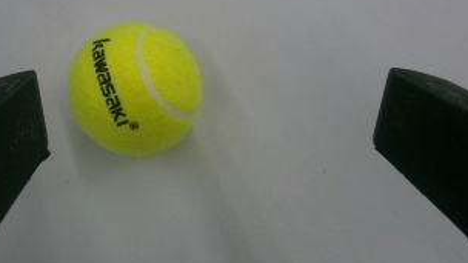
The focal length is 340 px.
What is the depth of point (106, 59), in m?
0.147
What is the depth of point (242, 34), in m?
0.233
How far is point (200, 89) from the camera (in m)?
0.168
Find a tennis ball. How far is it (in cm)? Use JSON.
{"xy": [134, 83], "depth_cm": 14.3}
